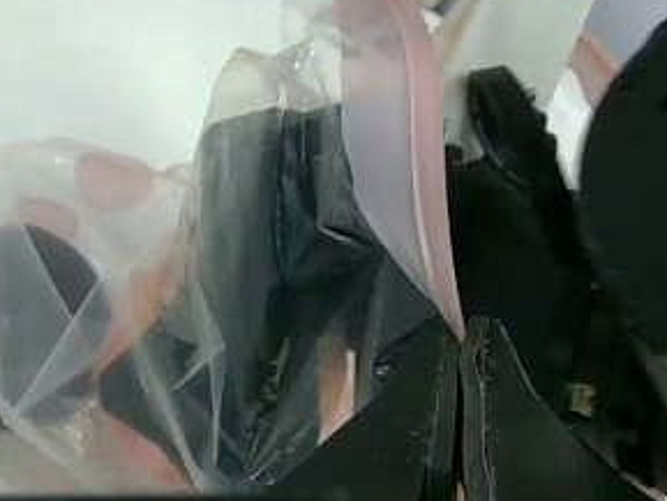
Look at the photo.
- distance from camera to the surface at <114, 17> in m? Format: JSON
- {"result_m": 0.450}
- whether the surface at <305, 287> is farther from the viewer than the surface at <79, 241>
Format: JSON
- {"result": false}
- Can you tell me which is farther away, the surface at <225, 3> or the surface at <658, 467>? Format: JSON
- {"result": "surface at <225, 3>"}
